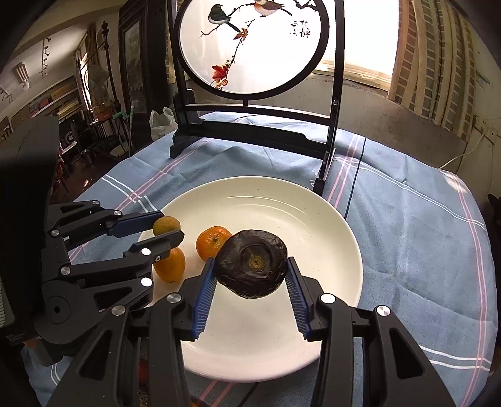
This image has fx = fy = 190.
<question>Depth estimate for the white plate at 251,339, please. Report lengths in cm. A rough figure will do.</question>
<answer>~15 cm</answer>
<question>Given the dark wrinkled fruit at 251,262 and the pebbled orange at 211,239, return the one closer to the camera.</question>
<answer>the dark wrinkled fruit</answer>
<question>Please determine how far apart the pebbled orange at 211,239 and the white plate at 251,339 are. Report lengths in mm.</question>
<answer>~110 mm</answer>
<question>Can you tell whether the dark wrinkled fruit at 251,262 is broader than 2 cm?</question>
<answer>yes</answer>
